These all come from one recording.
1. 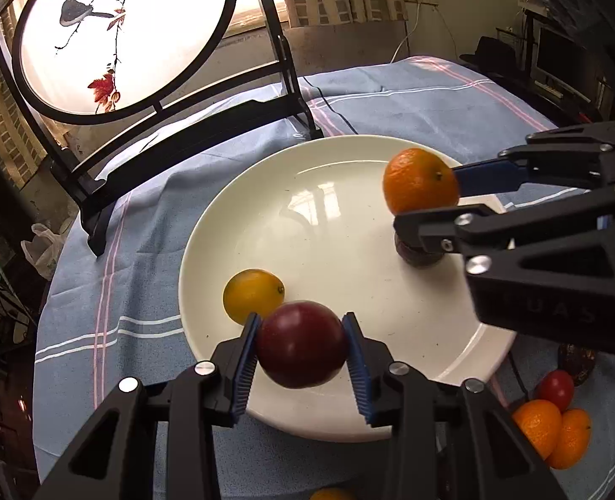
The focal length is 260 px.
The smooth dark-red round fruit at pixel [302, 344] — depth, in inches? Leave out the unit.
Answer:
3.5
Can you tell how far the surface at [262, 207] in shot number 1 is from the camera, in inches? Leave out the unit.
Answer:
9.3
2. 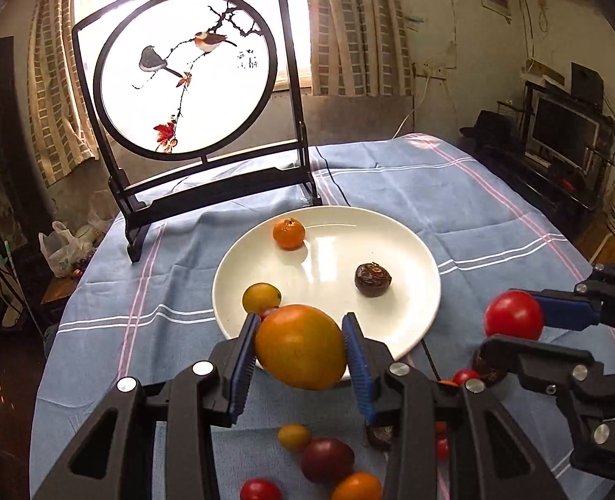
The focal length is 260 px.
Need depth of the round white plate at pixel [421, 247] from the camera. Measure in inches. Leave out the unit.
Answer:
11.7
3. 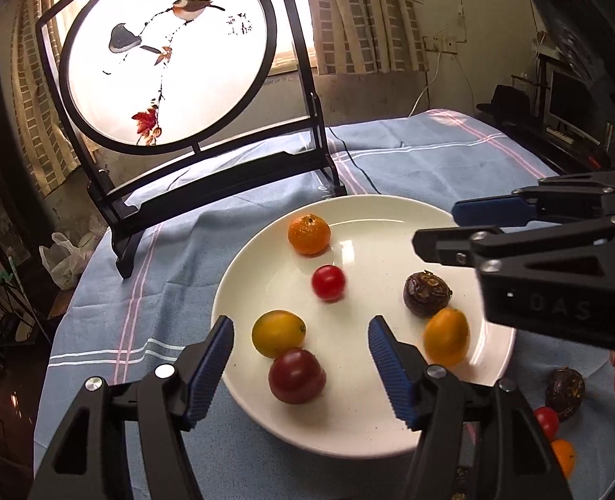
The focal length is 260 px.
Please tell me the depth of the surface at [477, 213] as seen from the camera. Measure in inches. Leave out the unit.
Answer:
5.2
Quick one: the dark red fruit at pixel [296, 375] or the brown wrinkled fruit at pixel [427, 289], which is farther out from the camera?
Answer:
brown wrinkled fruit
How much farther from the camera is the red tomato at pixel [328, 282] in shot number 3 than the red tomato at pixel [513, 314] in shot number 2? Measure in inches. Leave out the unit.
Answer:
5.3
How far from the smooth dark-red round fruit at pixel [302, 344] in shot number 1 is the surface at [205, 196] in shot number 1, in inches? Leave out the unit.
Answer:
10.0
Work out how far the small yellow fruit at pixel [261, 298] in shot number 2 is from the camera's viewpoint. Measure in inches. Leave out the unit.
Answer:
10.0
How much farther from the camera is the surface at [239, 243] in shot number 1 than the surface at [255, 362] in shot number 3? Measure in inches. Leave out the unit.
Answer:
1.2
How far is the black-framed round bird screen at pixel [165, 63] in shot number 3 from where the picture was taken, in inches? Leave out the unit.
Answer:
8.8
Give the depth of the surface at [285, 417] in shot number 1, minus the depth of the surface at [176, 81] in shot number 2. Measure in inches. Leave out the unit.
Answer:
-7.3
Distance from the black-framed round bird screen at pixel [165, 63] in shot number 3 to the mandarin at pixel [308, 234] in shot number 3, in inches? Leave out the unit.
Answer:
11.1
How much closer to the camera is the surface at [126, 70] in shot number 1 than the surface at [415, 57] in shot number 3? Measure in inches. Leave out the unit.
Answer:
19.1
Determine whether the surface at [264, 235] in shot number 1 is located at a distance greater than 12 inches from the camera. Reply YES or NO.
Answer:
NO
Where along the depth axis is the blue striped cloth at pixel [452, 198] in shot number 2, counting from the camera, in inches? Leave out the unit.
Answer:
17.0
